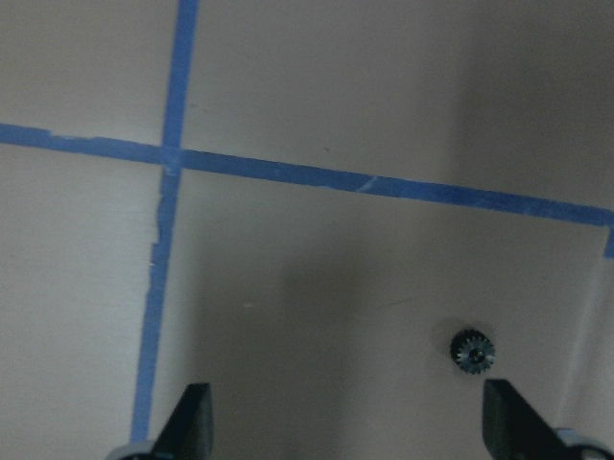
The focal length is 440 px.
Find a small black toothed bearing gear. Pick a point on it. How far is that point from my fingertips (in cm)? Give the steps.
Where the fingertips would meet: at (343, 390), depth ≈ 16.0 cm
Small black toothed bearing gear: at (472, 350), depth ≈ 23.3 cm
Ahead = object depth − fingertip depth = 23.3 − 16.0 = 7.3 cm
Right of the fingertips ≈ 7.3 cm
Down from the fingertips ≈ 0.5 cm
Distance = √(ahead² + right² + down²) = √(7.3² + 7.3² + 0.5²) = 10.3 cm
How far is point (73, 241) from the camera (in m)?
0.222
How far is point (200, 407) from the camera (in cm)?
13.2
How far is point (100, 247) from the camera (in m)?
0.223
